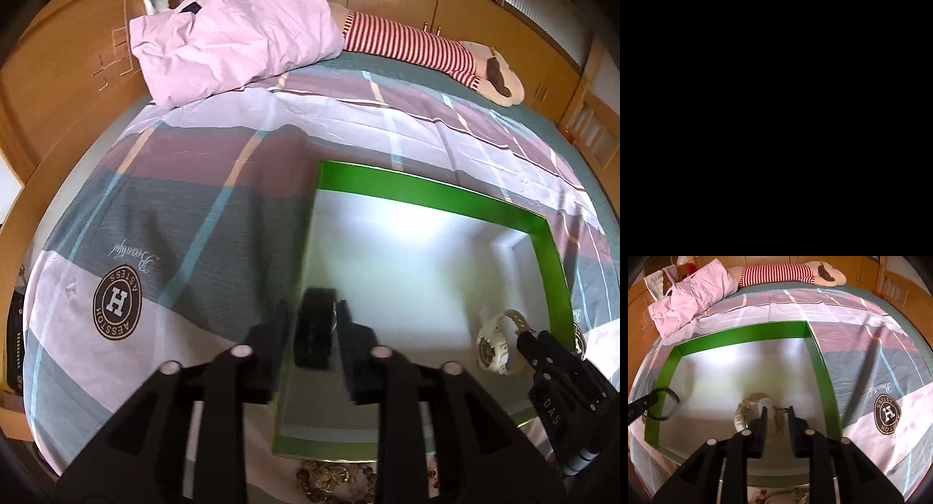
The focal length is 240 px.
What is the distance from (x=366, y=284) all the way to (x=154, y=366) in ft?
0.68

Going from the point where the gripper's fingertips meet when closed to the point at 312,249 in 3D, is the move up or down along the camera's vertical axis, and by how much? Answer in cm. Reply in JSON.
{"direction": "up", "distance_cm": 3.2}

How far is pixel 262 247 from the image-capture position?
0.728 ft

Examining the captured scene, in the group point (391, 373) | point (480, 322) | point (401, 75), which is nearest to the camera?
point (391, 373)

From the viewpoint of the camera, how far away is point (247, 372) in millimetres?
73

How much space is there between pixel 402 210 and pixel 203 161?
25.3 centimetres

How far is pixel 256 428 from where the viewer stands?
141 mm

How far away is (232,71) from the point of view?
36.5 cm

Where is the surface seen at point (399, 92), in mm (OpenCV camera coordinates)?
(201, -351, 429)

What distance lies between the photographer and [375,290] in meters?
0.20

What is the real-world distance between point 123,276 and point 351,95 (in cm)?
47.7

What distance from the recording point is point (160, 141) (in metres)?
0.31

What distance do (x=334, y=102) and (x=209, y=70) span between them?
0.26 meters

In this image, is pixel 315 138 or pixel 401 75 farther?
pixel 401 75

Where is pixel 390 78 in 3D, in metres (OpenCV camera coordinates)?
(0.205, -0.427, 0.470)

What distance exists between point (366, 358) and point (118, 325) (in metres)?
0.23

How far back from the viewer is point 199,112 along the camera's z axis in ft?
1.16

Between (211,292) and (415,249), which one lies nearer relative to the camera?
(211,292)

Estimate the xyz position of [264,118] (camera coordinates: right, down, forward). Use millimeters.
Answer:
(-73, -205, 336)

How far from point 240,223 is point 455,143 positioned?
38.6 cm

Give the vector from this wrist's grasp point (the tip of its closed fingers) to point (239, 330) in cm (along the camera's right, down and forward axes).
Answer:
(-5.8, 3.4, 5.2)

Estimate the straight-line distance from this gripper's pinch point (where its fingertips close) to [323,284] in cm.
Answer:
7.6

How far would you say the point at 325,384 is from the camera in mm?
164

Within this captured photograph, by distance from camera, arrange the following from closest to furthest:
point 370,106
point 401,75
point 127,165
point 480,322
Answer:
1. point 480,322
2. point 127,165
3. point 370,106
4. point 401,75

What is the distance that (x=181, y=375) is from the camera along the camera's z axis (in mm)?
65

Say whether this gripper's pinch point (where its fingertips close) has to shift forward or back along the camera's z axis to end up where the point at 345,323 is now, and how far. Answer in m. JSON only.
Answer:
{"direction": "back", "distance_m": 0.030}

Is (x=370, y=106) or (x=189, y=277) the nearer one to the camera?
(x=189, y=277)
